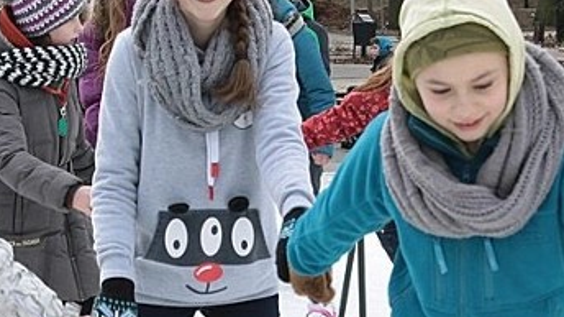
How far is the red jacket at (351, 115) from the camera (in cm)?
420.3
